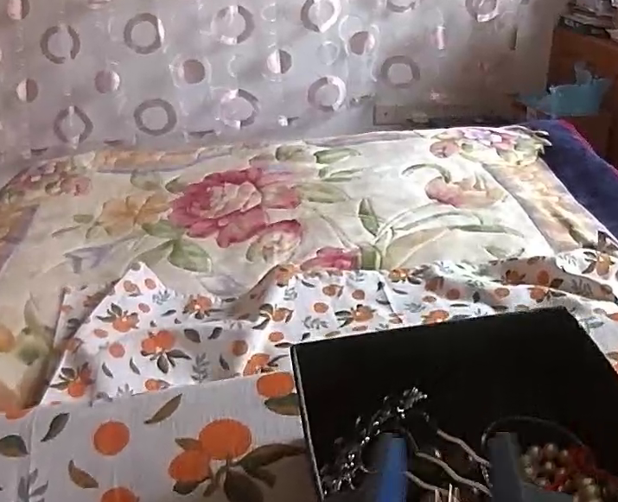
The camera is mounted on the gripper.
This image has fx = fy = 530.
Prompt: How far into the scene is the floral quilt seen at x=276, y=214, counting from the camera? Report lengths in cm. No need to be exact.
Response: 101 centimeters.

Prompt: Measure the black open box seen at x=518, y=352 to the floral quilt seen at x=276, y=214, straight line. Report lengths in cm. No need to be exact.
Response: 81 centimeters.

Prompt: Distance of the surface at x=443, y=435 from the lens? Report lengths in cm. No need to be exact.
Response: 20 centimeters.

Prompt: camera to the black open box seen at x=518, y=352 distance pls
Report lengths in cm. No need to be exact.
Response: 23 centimeters.

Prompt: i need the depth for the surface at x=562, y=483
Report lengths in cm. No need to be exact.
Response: 18 centimeters.

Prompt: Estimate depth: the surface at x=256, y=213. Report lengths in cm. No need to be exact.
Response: 102 centimeters.

